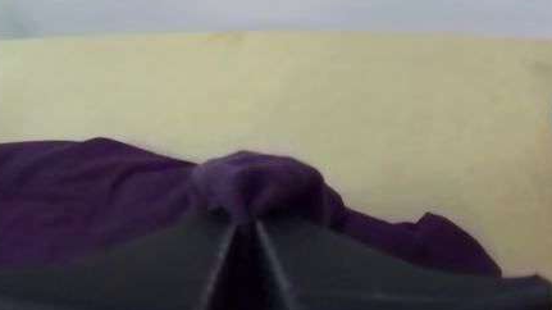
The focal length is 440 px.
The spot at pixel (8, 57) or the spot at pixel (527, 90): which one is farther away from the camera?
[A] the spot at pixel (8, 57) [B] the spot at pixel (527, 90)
A
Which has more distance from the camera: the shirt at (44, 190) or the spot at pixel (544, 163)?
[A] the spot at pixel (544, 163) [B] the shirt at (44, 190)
B
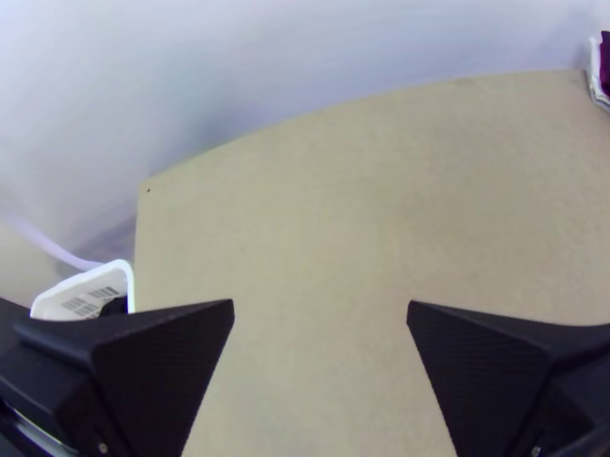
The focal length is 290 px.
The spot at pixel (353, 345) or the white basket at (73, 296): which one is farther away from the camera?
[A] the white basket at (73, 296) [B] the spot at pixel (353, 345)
A
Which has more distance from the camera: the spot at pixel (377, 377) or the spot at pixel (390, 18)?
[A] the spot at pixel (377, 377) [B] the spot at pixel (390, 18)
B
